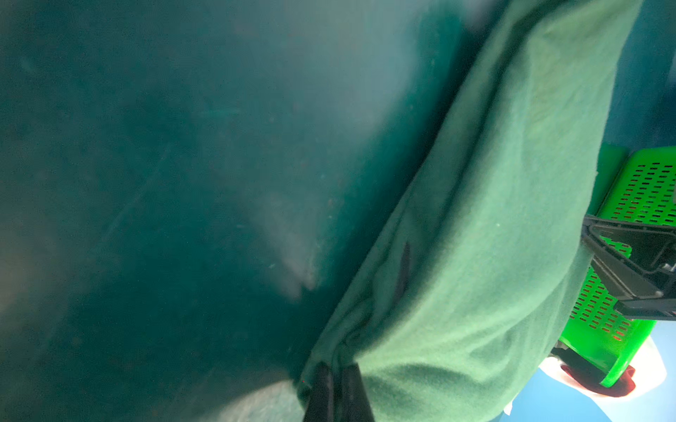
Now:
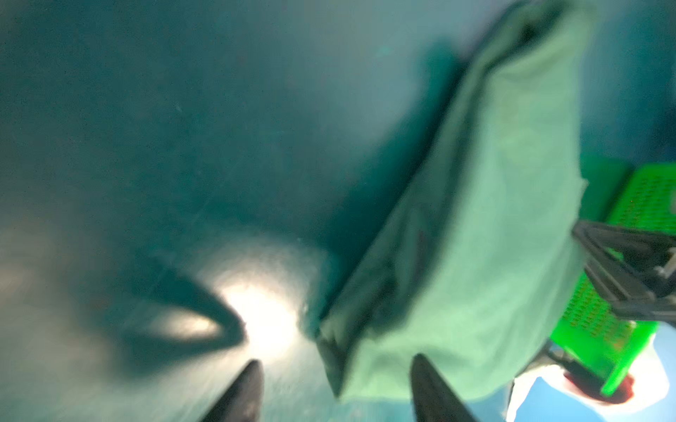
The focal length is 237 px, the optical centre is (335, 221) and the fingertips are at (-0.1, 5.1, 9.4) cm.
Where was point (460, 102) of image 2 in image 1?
[482, 73]
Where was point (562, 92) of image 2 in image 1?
[607, 63]
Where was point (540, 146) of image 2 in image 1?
[572, 133]
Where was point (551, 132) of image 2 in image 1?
[585, 115]
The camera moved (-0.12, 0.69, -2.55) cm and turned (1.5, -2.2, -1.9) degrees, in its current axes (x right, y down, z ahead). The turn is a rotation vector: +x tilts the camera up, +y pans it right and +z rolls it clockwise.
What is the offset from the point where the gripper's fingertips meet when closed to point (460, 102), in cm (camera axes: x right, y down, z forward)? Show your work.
Same point in image 1: (482, 73)
Lens distortion: small
With the camera's turn undone = (482, 73) rotated by (-1.5, 2.2, 1.9) degrees = (497, 83)
Parallax in x = 497 - 460 = 37 px
Pixels from centre = 497 - 335 = 162 px
Depth = (focal length × move right - pixels from centre × move ahead) / parallax = (237 × (-0.12) - 162 × (-2.55)) / 37 = (-28.44 - (-413.1)) / 37 = 384.66 / 37 = 10.4 cm
Right of the camera ≈ 5.5 cm
Down from the camera ≈ -4.9 cm
Offset = (right, down, depth) - fingertips = (5.5, -4.9, 10.4) - (-0.1, 5.1, 9.4) = (5.6, -10.0, 1.0) cm
Would closing now pinch that exact spot? no
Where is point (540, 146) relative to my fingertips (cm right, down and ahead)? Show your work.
Same point in image 1: (572, 133)
Lens distortion: small
With the camera's turn undone = (572, 133) rotated by (-1.5, 2.2, 1.9) degrees = (591, 145)
Parallax in x = 591 - 540 = 51 px
Pixels from centre = 591 - 335 = 256 px
Depth = (focal length × move right - pixels from centre × move ahead) / parallax = (237 × (-0.12) - 256 × (-2.55)) / 51 = (-28.44 - (-652.8)) / 51 = 624.36 / 51 = 12.2 cm
Right of the camera ≈ 10.6 cm
Down from the camera ≈ -3.7 cm
Offset = (right, down, depth) - fingertips = (10.6, -3.7, 12.2) - (-0.1, 5.1, 9.4) = (10.7, -8.8, 2.8) cm
Would closing now pinch that exact spot? no
